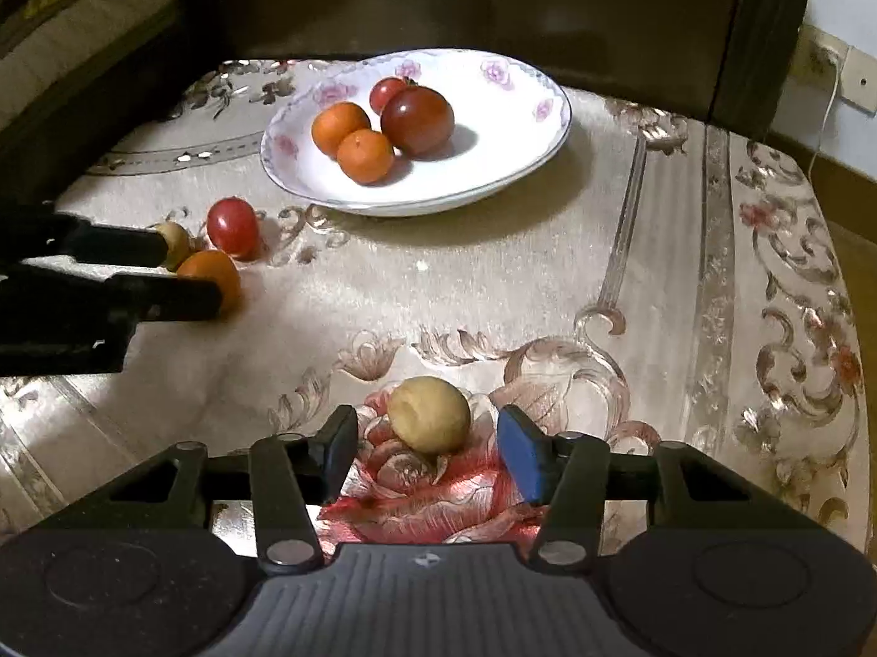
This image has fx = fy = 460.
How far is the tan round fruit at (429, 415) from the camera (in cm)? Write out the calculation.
Real size: about 2.6 cm
Edge pixels: (389, 423), (470, 409)
Apparent size = sqrt((470 - 389)^2 + (423 - 409)^2) = 82 px
Depth = focal length * real size / apparent size = 460 * 2.6 / 82 = 14.6 cm
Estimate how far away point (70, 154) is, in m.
0.32
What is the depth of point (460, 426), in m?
0.14
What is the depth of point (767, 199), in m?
0.23
